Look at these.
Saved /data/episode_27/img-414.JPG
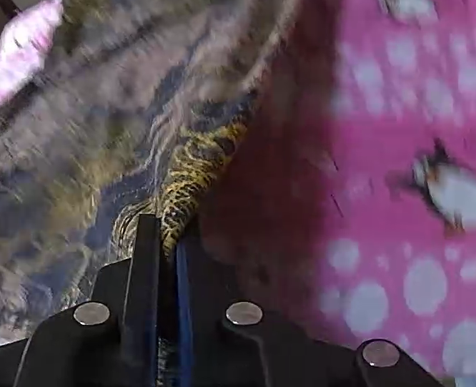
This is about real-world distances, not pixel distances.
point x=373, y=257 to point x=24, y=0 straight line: 2.231 m
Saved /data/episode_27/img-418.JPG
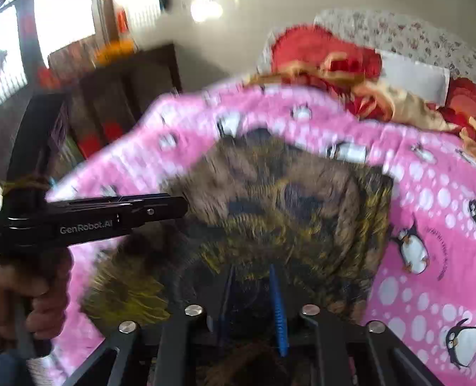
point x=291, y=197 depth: 0.211 m
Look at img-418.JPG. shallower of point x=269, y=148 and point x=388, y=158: point x=388, y=158
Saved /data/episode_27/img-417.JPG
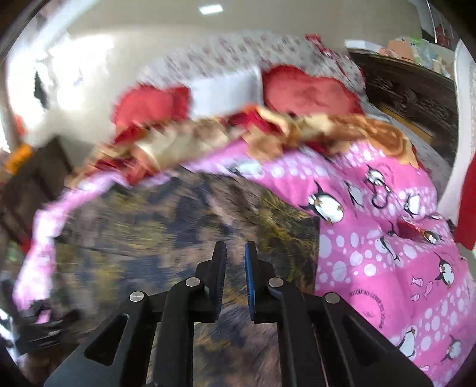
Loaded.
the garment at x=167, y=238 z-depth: 0.186 m
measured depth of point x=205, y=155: 0.315 m
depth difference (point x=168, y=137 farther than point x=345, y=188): 0.083 m
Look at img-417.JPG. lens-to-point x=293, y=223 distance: 0.177 m
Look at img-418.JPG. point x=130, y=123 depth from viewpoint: 2.128 m
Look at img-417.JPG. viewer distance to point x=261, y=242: 0.163 m
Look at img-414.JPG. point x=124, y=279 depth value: 0.096 m
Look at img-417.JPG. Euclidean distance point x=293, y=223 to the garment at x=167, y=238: 0.135 m
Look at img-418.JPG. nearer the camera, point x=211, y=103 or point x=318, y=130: point x=318, y=130
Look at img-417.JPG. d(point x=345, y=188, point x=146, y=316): 0.255 m
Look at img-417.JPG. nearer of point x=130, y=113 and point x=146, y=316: point x=146, y=316
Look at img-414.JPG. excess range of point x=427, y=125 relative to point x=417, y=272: 0.040 m
